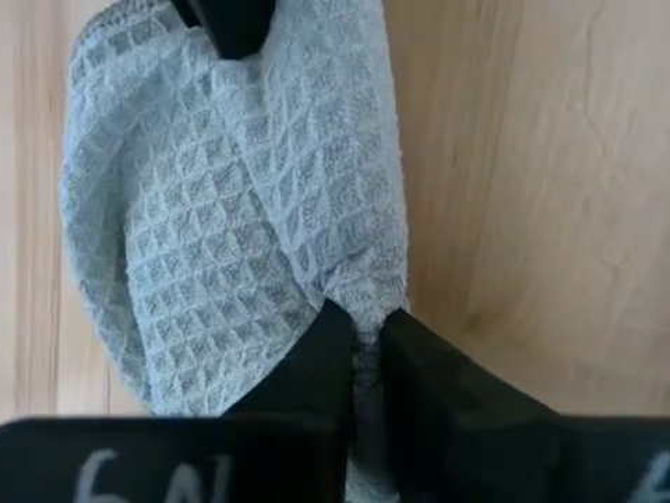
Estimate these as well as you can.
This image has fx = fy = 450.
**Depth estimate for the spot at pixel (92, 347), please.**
around 16.1cm

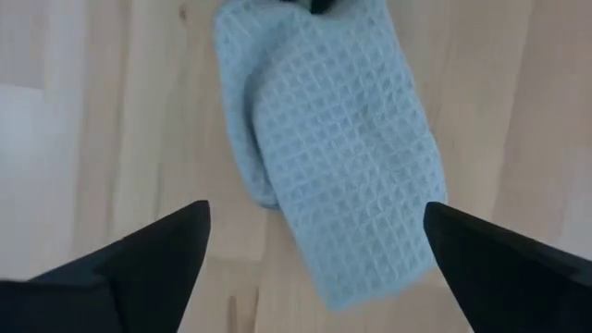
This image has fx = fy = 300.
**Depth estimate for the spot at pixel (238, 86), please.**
around 16.8cm

